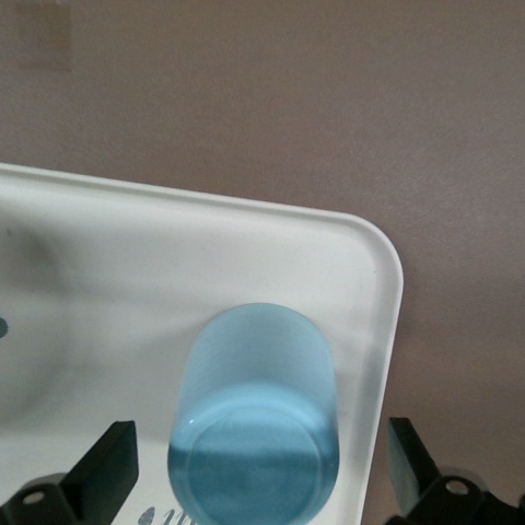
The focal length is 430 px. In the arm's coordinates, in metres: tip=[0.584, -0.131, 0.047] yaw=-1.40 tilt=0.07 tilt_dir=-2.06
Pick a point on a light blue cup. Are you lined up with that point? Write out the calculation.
Light blue cup: at (256, 420)
Going straight down, the gripper lands at: (264, 427)
Error right in the picture ≈ -0.003 m
Error up in the picture ≈ 0.020 m
Picture right, in the arm's axes = (cos(yaw), sin(yaw)) = (cos(-1.40), sin(-1.40)) = (0.170, -0.985)
Picture up, in the arm's axes = (-sin(yaw), cos(yaw)) = (0.985, 0.170)
Move = error right × picture right + error up × picture up = -0.003 × (0.170, -0.985) + 0.020 × (0.985, 0.170) = (0.019, 0.006) m
Goal = tip + move = (0.584, -0.131) + (0.019, 0.006) = (0.603, -0.125) m
Distance to move = √(0.019² + 0.006²) = 0.01992 m
Lined up (within 0.02 m)? 0.01992 < 0.02, so yes
